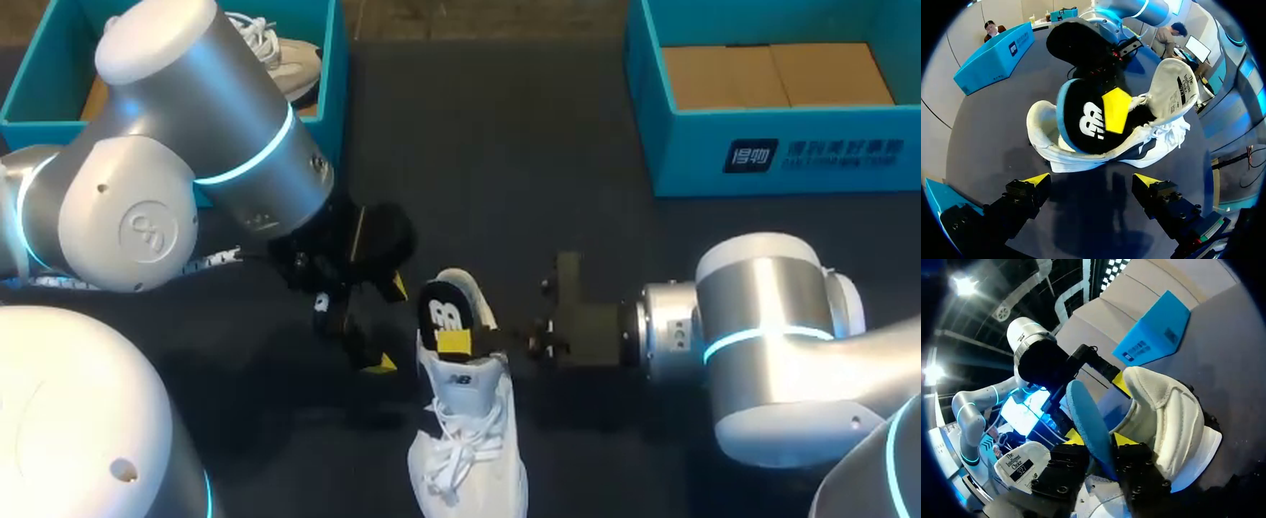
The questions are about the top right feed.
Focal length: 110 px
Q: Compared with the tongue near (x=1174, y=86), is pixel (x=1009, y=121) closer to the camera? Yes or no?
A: No
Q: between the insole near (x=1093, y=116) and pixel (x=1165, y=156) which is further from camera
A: pixel (x=1165, y=156)
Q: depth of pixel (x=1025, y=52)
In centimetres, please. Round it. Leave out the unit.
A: 36
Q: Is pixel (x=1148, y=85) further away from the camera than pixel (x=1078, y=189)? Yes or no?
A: Yes
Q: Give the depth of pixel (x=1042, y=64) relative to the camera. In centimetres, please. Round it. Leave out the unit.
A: 31
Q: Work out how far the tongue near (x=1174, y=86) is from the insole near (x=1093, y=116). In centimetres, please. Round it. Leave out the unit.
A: 9
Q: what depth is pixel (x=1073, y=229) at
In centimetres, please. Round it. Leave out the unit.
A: 14
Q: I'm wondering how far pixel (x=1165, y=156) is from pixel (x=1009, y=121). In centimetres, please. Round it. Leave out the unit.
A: 36
